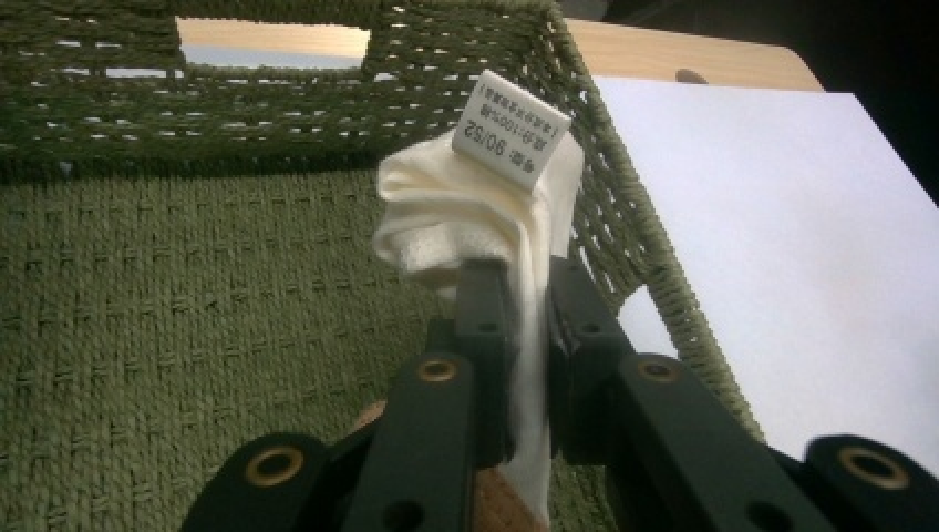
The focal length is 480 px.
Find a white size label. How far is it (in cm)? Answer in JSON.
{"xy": [510, 129], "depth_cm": 10.1}
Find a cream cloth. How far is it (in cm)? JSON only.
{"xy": [466, 209], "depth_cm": 10.9}
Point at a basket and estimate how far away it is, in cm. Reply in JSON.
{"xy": [167, 333], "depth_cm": 21.6}
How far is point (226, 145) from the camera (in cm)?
24.5
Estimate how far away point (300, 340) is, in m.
0.234
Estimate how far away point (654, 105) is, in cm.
43.6
